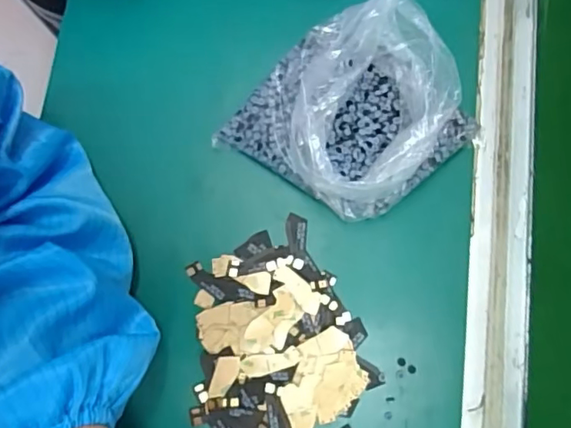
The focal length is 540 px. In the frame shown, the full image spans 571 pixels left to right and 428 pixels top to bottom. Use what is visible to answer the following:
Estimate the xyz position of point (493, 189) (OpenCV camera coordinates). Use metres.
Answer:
(0.138, -0.016, 0.348)

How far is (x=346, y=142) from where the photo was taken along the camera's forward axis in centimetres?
35.0

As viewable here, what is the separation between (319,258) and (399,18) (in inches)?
6.47

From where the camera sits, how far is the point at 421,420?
32.5 cm

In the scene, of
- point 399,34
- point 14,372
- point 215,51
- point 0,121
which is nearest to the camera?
point 14,372

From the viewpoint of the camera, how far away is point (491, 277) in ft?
1.111

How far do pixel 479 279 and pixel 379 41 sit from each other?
0.167 m

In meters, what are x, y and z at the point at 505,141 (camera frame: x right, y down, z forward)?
(0.148, -0.049, 0.352)

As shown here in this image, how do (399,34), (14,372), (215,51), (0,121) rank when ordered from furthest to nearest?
(215,51)
(399,34)
(0,121)
(14,372)

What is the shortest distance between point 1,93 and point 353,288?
0.769 feet

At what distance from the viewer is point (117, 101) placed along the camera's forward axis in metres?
0.409

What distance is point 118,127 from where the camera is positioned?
0.406 meters

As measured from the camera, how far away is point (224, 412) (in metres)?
0.334

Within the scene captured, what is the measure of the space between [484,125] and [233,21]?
0.652 feet

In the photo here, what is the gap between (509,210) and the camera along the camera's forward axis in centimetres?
34.6

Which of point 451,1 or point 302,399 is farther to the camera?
point 451,1

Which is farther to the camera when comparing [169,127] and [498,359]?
[169,127]

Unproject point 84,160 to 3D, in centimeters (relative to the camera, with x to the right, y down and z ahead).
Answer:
(-13.3, -3.6, 36.4)

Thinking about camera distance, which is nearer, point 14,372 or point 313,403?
point 14,372

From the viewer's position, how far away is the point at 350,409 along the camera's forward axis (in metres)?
0.330

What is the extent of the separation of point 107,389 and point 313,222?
0.153 m

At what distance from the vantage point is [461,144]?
348 mm

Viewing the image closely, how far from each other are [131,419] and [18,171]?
16.0 cm
